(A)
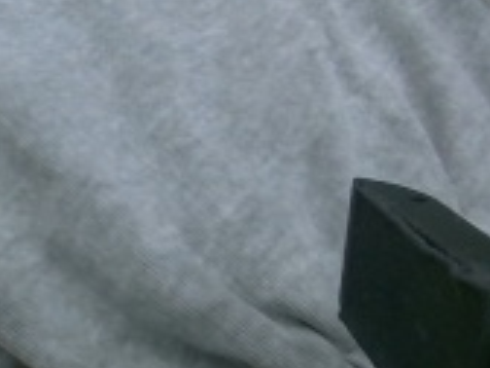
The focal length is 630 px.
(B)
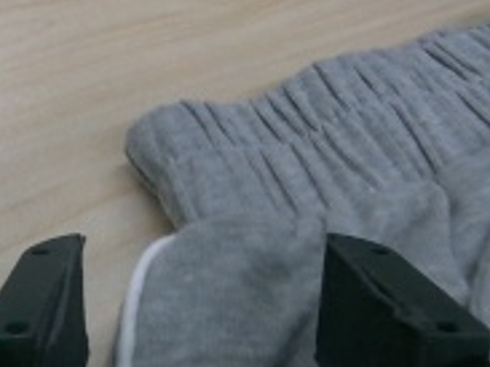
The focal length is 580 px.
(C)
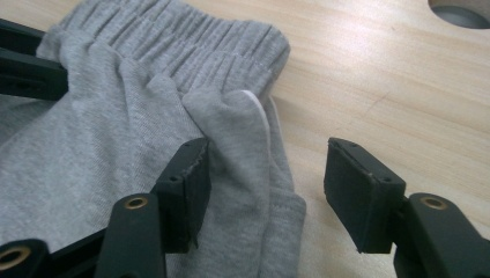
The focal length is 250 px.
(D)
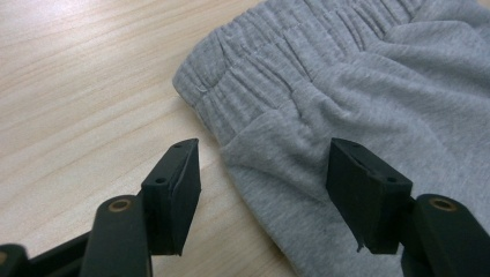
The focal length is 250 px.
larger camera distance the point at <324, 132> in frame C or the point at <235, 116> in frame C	point at <324, 132> in frame C
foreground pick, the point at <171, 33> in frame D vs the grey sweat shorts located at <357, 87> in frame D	grey sweat shorts located at <357, 87> in frame D
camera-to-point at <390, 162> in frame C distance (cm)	12.5
